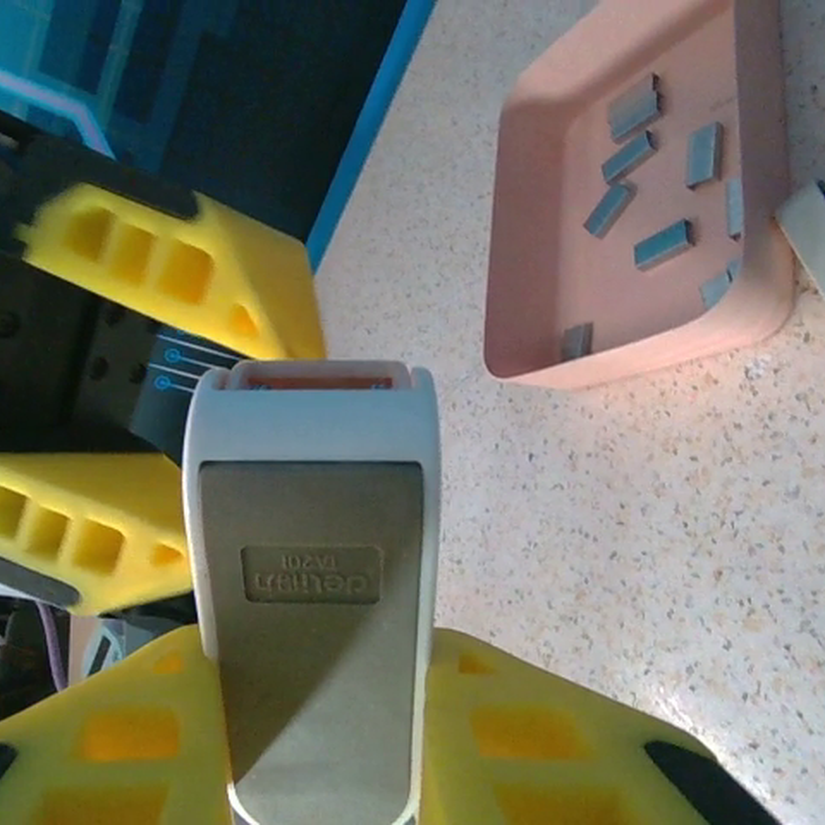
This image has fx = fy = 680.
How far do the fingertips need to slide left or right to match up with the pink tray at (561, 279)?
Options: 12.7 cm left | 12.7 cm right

12.7 cm right

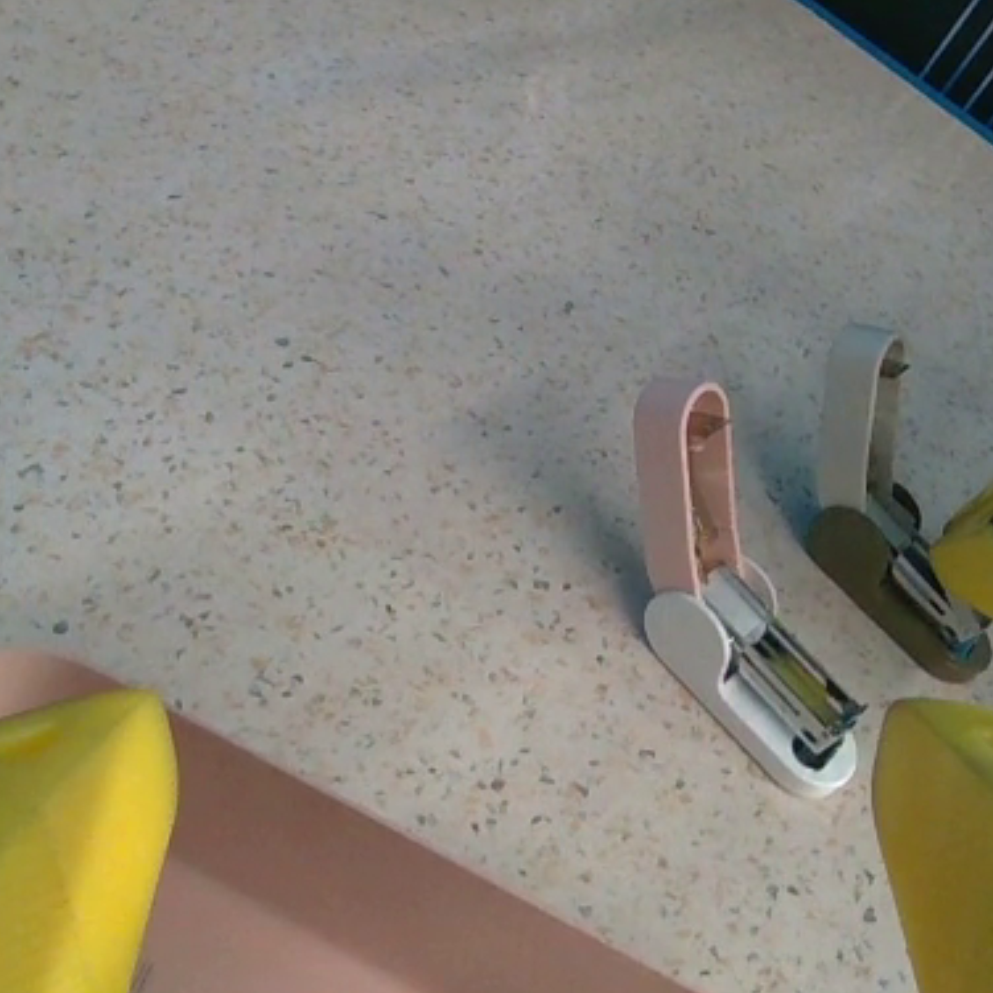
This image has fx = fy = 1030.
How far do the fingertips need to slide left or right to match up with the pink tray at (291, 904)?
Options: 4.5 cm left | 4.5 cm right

4.5 cm left

